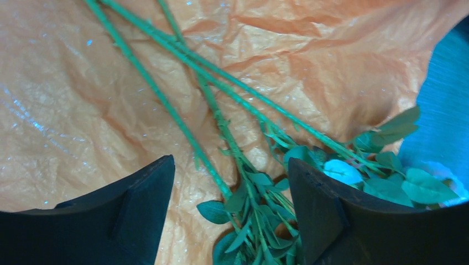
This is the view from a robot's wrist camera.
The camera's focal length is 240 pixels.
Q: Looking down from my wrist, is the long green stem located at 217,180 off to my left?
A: Yes.
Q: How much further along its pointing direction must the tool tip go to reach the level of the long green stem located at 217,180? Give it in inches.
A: Roughly 0.5 in.
